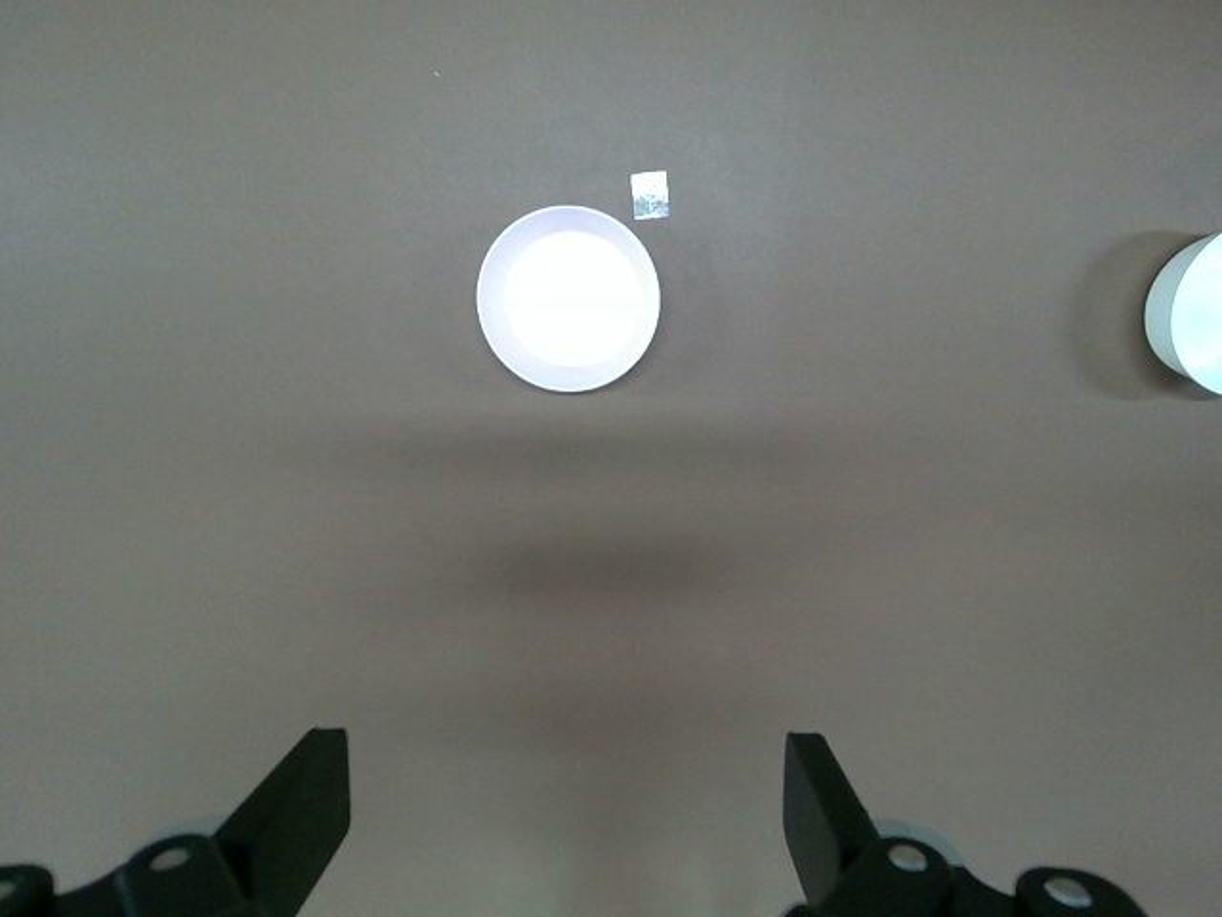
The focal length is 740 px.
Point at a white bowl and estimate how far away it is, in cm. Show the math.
Position in the image: (566, 291)
Edge pixels: (568, 207), (568, 390)
Apparent size = 390 - 207 = 183 px
True size ≈ 12.6 cm
Depth = focal length · true size / apparent size = 740 · 12.6 / 183 = 51.0 cm
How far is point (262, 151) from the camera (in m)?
0.50
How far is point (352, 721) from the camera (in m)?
0.61
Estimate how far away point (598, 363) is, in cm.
53.2
